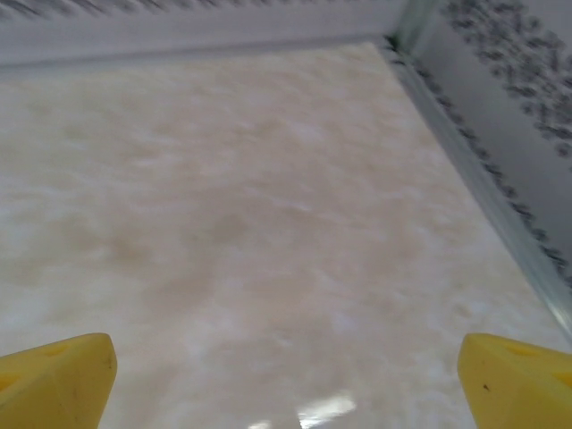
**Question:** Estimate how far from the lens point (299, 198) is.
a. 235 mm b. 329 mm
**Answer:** b.

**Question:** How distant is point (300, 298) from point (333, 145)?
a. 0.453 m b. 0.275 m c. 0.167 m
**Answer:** c.

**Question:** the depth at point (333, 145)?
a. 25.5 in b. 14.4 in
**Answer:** b.

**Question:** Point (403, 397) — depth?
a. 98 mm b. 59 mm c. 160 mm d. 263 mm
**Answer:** d.

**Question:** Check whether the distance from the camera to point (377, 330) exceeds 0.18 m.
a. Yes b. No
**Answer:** a.

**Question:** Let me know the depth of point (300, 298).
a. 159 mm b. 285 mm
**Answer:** b.

